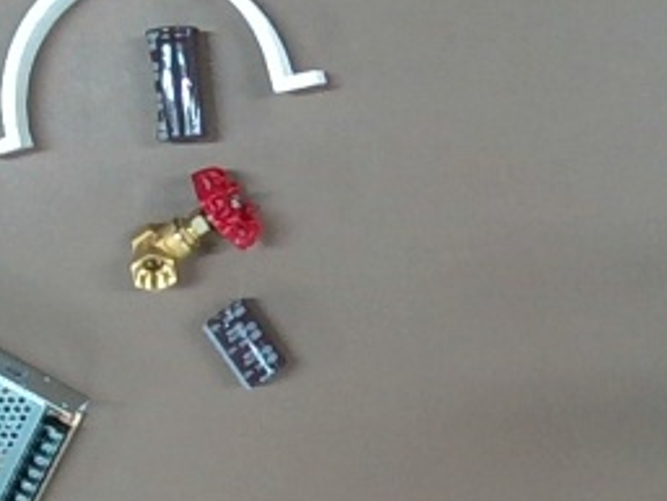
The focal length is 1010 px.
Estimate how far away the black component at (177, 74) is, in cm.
55.2
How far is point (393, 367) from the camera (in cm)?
60.3
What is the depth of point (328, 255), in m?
0.59
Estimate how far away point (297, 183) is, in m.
0.59
